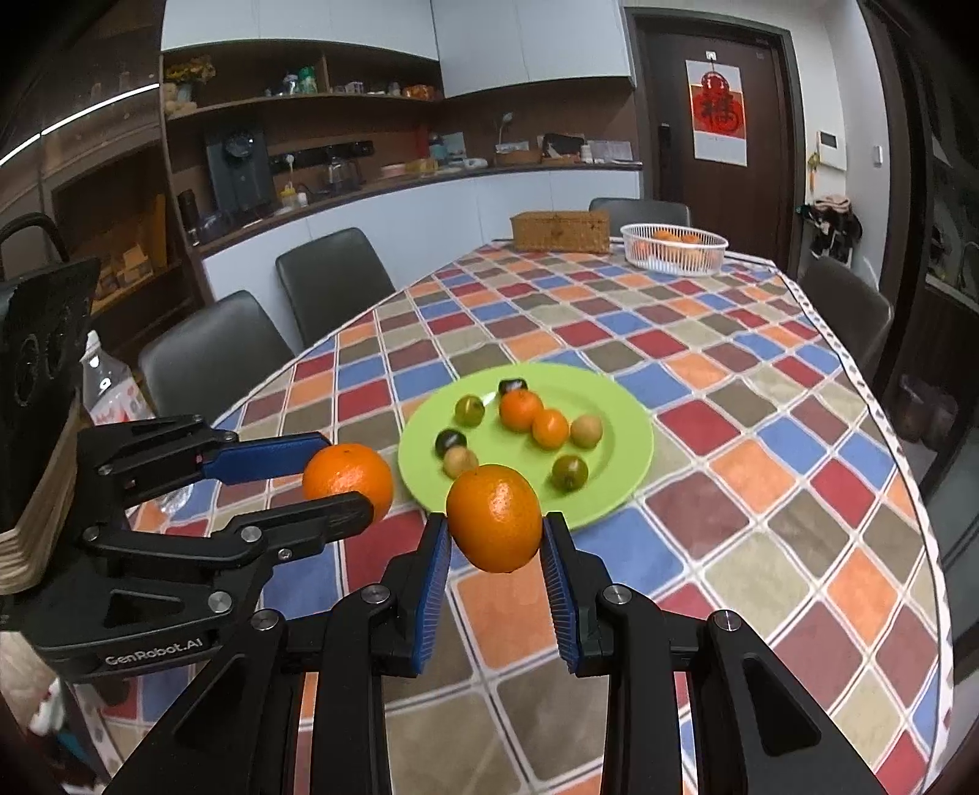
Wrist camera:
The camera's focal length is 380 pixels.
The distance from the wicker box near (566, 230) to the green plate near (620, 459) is 77 cm.
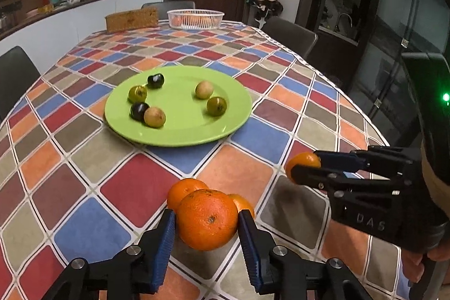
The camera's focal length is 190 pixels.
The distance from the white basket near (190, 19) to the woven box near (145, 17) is 23 cm.
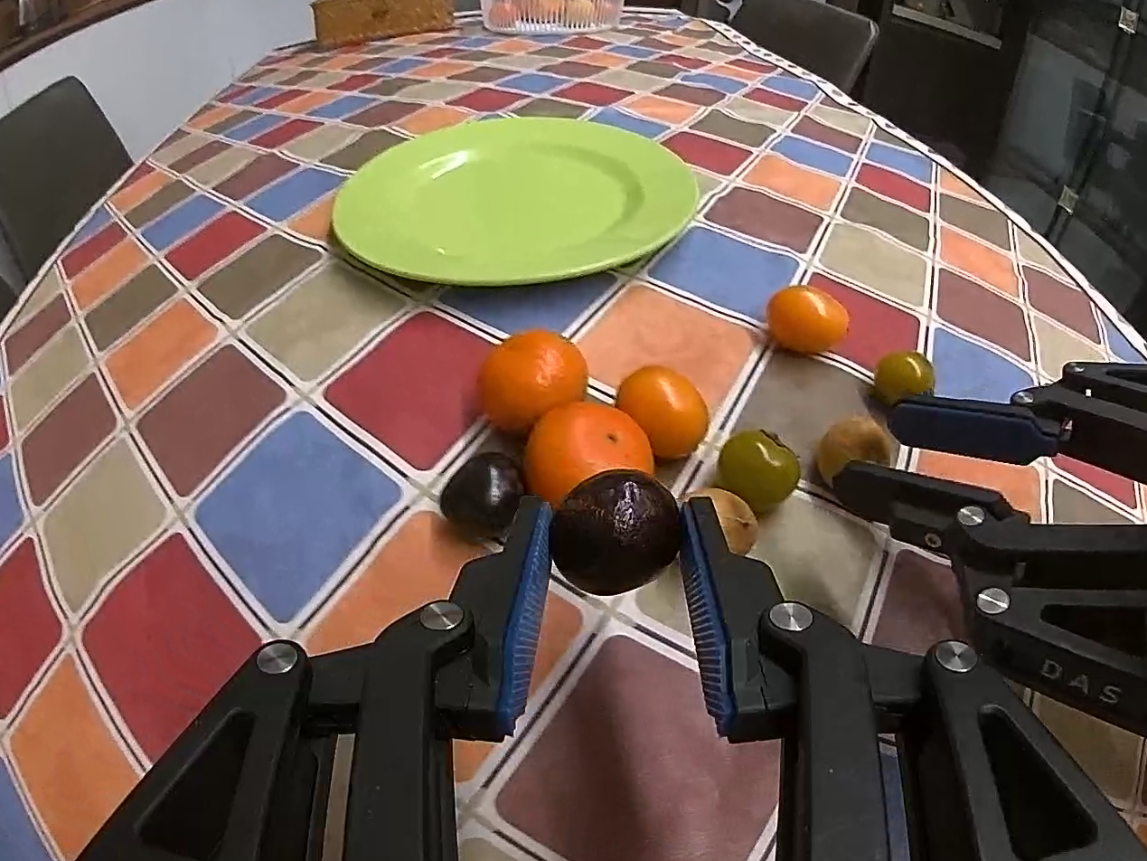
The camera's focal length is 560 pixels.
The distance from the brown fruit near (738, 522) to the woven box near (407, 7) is 98 cm.
